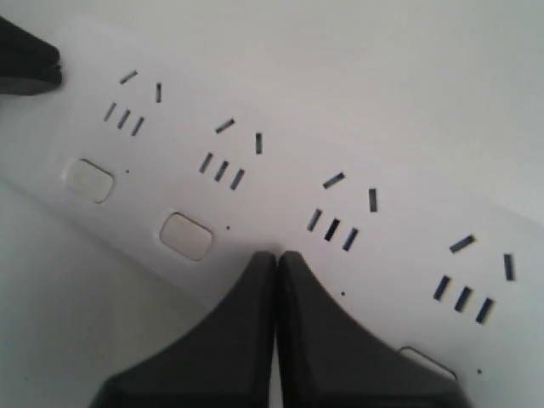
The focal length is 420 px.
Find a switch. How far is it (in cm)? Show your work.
Location: (182, 234)
Edges: (164, 224), (207, 249)
Apparent size = √((207 - 164)² + (249 - 224)²) = 50 px
Physical size ≈ 1.7 cm
Depth = focal length × physical size / apparent size = 420 × 1.7 / 50 = 14.3 cm
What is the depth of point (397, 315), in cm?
12.3
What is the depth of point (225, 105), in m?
0.144
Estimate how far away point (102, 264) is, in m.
0.148
